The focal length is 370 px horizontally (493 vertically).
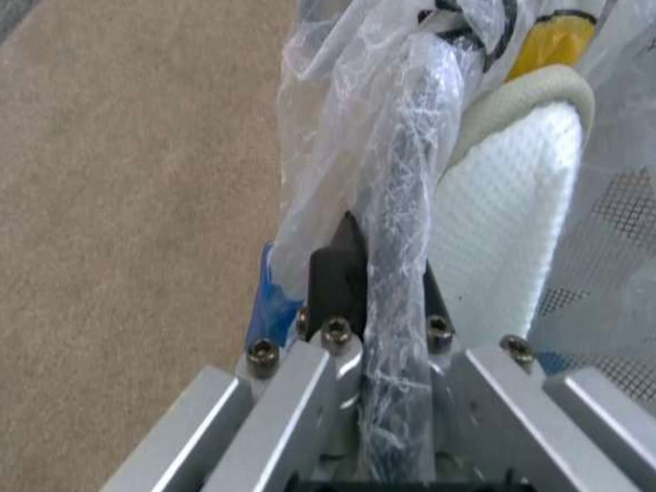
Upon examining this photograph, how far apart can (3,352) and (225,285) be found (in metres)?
0.209

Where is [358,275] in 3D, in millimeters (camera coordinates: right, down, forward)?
(9, 6, 108)

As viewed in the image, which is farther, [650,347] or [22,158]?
[22,158]

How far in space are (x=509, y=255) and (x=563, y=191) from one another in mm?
25

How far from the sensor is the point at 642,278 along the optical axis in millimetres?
192

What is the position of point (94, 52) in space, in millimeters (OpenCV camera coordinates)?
(-302, -187, 472)

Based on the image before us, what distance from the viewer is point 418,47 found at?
3.79 inches

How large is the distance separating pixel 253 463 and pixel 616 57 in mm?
175

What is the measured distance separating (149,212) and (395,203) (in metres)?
0.387

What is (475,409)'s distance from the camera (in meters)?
0.081

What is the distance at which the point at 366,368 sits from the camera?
0.299 feet

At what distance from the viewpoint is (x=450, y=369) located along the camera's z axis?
0.090 metres

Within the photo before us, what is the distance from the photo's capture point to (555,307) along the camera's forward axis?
0.224 metres

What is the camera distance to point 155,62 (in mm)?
479

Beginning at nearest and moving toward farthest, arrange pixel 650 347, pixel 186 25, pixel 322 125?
pixel 322 125 → pixel 650 347 → pixel 186 25

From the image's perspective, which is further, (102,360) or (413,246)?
(102,360)

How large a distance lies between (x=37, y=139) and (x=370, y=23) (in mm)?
466

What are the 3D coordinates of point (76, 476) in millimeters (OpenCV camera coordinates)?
(-223, 154, 323)

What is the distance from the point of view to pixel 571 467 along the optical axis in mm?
59

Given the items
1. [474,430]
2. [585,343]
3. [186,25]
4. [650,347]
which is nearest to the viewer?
[474,430]

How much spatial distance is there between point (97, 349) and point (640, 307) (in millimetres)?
430

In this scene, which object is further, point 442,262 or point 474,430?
point 442,262

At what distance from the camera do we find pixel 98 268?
0.384 meters
